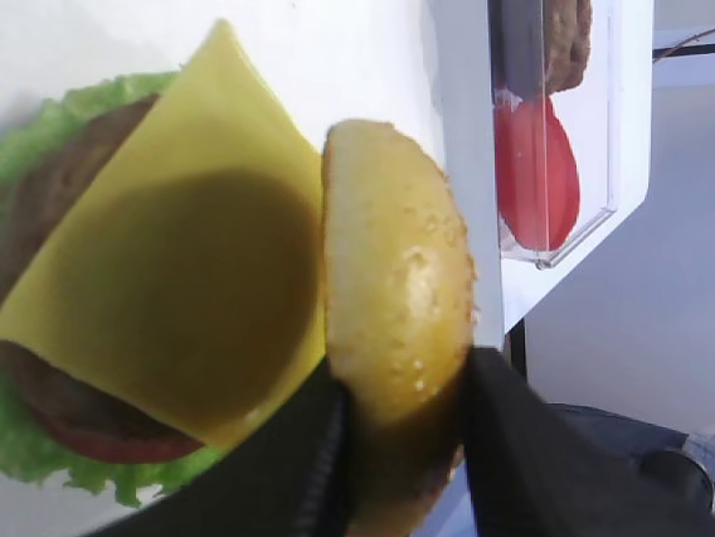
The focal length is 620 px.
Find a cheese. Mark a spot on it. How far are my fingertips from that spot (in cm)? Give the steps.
Where the fingertips would meet: at (409, 416), depth ≈ 12.1 cm
Cheese: at (171, 293), depth ≈ 14.1 cm
Forward = object depth - fingertip depth = 14.1 - 12.1 = 2.0 cm
Right of the fingertips ≈ -5.4 cm
Down from the fingertips ≈ -2.4 cm
Distance = √(forward² + right² + down²) = √(2.0² + (-5.4)² + (-2.4)²) = 6.2 cm
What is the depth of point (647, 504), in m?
0.065
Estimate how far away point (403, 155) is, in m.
0.111
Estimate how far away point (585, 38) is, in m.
0.330
